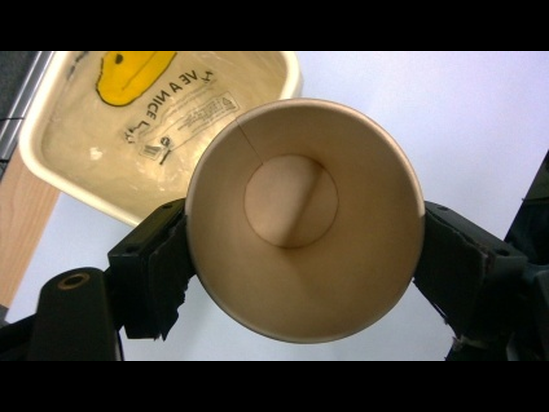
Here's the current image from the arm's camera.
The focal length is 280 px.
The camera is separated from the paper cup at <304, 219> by sixteen centimetres.
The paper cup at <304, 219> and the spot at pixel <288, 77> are nine centimetres apart.
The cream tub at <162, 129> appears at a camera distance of thirty-two centimetres.
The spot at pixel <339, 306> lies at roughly ten centimetres from the camera.
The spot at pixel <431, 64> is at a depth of thirty-two centimetres.
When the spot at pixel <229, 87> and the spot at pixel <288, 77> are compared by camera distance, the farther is the spot at pixel <229, 87>.
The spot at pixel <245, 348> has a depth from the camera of thirty-three centimetres.
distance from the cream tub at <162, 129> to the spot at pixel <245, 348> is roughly twenty-seven centimetres
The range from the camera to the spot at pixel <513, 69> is thirty-one centimetres.
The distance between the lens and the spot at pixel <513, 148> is thirty-one centimetres.
